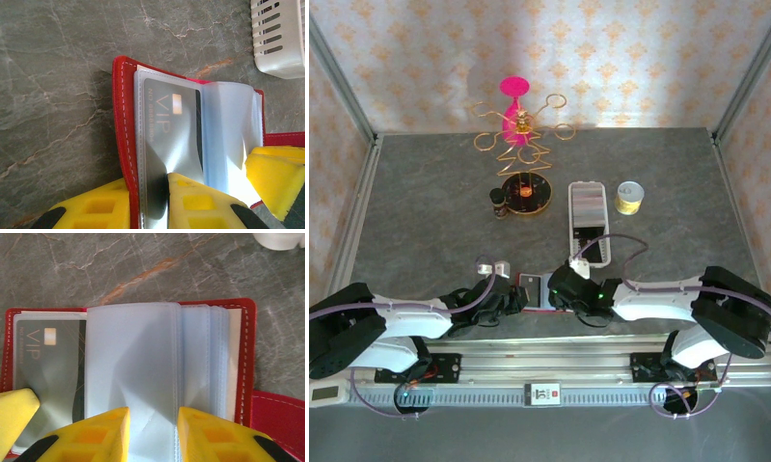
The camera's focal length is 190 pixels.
Please tell me the depth of the spot at 61,113 as seen from the camera. [millimeters] Leave out the unit.
Answer:
78
The grey card at 167,124 — depth? [millimeters] Leave out the unit.
Answer:
94
Estimate the distance from the camera to the red holder at 123,119. [millimeters] Leave out the unit.
Answer:
76
Give the depth of the spot at 17,58 relative to the camera. [millimeters] Leave out the unit.
Answer:
71
Checking: how far is the spot at 17,58 from the red holder at 123,119? [millimeters] Leave out the unit.
Answer:
46
How much distance separates the camera from the spot at 227,32? [millimeters] Leave out the unit.
Answer:
160
Which of these is closer to the viewer: the spot at 39,123 or the spot at 172,85?
Answer:
spot at 39,123
